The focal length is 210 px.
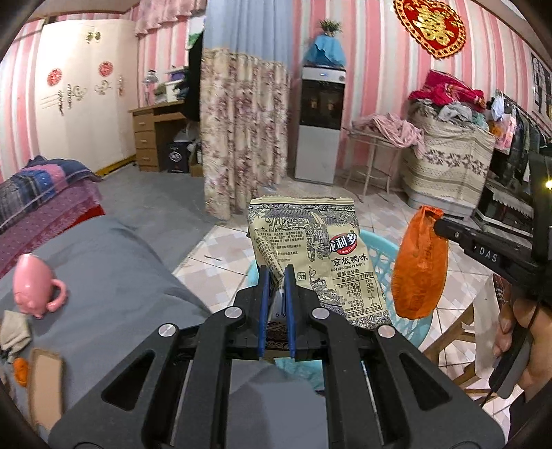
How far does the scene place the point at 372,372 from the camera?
0.053 metres

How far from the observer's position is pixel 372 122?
1.287 meters

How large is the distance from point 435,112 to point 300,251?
1762 mm

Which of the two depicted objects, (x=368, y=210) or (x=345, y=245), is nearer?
(x=345, y=245)

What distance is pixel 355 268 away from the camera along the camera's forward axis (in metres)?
0.129

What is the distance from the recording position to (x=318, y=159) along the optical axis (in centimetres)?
174.3

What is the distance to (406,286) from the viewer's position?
189 mm

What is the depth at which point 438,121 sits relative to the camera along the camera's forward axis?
1.132 metres

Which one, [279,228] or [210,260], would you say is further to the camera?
[210,260]

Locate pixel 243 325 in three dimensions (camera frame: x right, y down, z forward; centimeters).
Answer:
(-1.2, 4.0, 7.3)

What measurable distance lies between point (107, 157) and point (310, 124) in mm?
2467

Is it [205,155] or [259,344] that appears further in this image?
[205,155]

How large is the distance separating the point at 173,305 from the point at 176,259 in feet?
2.777

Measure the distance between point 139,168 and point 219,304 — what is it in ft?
6.989

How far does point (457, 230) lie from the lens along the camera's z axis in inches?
6.15

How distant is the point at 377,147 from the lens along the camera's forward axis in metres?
1.739

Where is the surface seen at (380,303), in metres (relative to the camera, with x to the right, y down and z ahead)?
(0.068, 0.054, 0.119)
